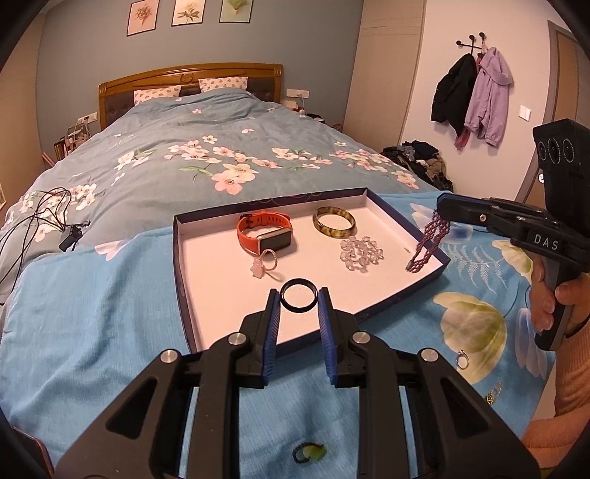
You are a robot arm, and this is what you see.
Tell me how far into the scene the point at (242, 352) sits, measured from the camera.
(A) 2.9 in
(B) 4.3 in
-> (A)
Distance of the point at (372, 227) from the lens?
(A) 13.0 in
(B) 7.3 in
-> (A)
What's the range from the camera to the point at (361, 341)?
(A) 1.8 in
(B) 0.7 in
(C) 1.1 in
(D) 3.0 in
-> (D)
Not the pixel distance, the real one: how far is the point at (440, 303) from the point at (279, 72)?
(A) 151.8 in
(B) 416.7 in
(C) 91.6 in
(D) 251.5 in
-> (C)
Which one is less deep in the scene, the point at (213, 85) or the point at (379, 314)?
(A) the point at (213, 85)
(B) the point at (379, 314)
-> (B)
